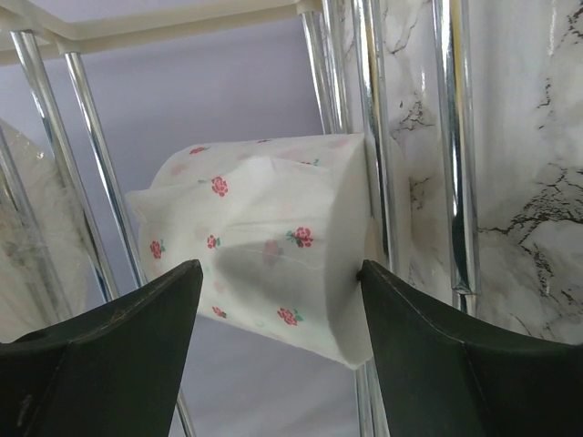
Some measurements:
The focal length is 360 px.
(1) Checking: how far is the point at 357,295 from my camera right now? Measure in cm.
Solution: ~14.3 cm.
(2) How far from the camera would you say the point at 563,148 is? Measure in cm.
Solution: ~10.2 cm.
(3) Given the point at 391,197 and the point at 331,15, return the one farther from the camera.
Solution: The point at 331,15.
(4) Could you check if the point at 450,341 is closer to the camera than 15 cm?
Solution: Yes.
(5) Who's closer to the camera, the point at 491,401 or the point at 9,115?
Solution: The point at 491,401.
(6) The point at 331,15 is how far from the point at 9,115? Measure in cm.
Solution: ~28.5 cm.
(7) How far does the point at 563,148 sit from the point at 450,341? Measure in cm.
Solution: ~7.4 cm.
